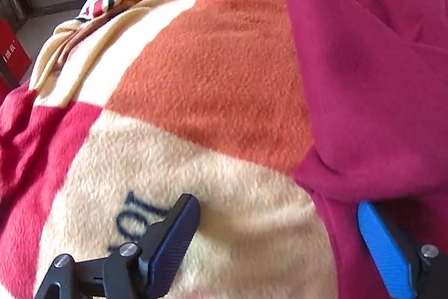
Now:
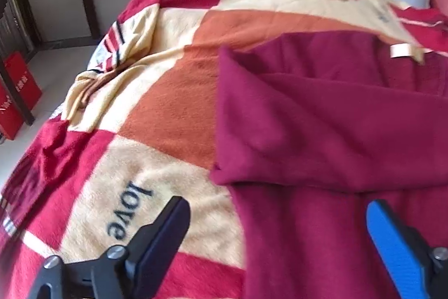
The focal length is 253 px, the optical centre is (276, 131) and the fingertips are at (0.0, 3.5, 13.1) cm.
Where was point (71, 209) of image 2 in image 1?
[37, 241]
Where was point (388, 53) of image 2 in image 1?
out of view
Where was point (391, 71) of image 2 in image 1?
out of view
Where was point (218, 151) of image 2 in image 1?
[274, 134]
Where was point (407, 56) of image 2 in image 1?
out of view
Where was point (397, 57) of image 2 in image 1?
out of view
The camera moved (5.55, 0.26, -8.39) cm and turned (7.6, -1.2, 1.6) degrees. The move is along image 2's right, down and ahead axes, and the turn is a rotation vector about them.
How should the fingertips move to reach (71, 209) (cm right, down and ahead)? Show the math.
Same point in image 1: (37, 241)
Lens distortion: too large to triangulate
Depth ~ 15.3 cm
Right of the camera ~ -17.3 cm
Down from the camera ~ 6.6 cm
From the fingertips = (right, down, depth) - fingertips = (-17.3, 6.6, 15.3) - (0.0, 3.5, 13.1) = (-17.3, 3.1, 2.2) cm
Would closing now pinch that exact spot? no
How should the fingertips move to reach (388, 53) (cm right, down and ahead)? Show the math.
Same point in image 1: out of view, so can't triangulate
Depth ~ 28.6 cm
Right of the camera ~ 14.1 cm
Down from the camera ~ -9.8 cm
From the fingertips = (right, down, depth) - fingertips = (14.1, -9.8, 28.6) - (0.0, 3.5, 13.1) = (14.1, -13.3, 15.5) cm
Would closing now pinch that exact spot? no
